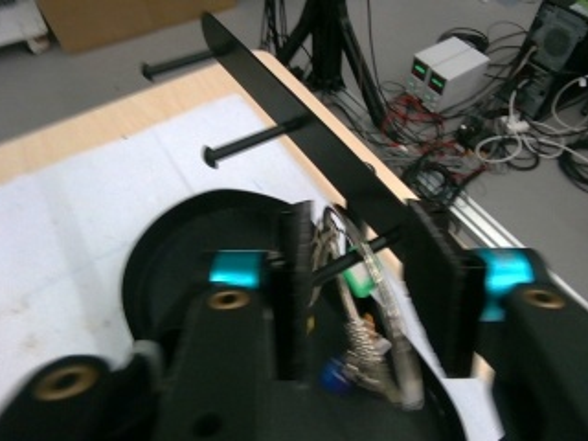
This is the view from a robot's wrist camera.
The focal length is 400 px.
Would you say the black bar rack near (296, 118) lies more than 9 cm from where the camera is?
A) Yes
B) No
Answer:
A
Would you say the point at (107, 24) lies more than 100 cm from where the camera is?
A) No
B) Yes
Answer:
B
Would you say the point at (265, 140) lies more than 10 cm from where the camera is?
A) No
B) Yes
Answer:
B
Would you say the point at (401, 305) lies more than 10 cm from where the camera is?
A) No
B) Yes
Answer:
B
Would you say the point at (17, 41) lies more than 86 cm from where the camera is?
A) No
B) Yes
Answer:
B
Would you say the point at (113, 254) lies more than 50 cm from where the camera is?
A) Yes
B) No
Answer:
B
